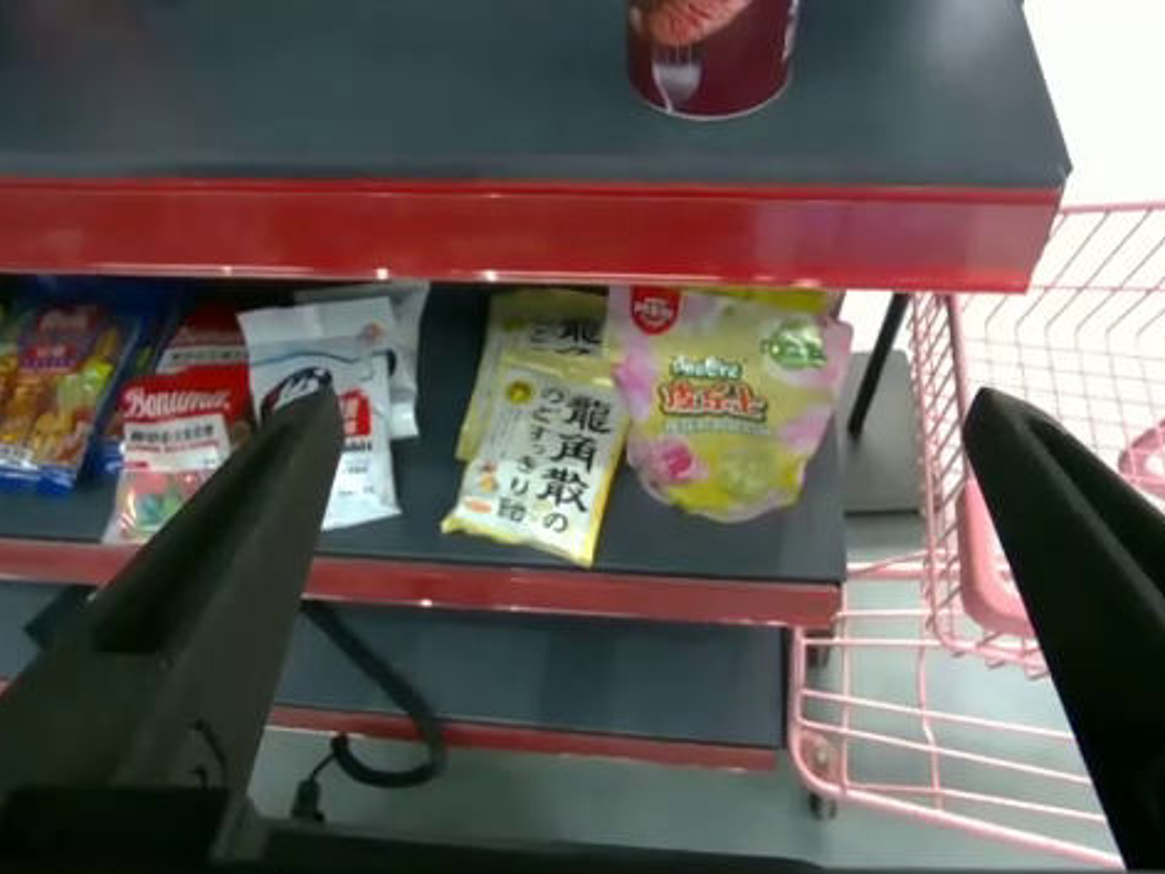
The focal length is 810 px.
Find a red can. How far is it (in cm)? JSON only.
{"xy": [707, 45], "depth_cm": 28.1}
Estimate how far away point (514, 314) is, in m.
0.789
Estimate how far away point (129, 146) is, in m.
0.335
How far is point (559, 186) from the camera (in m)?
0.303
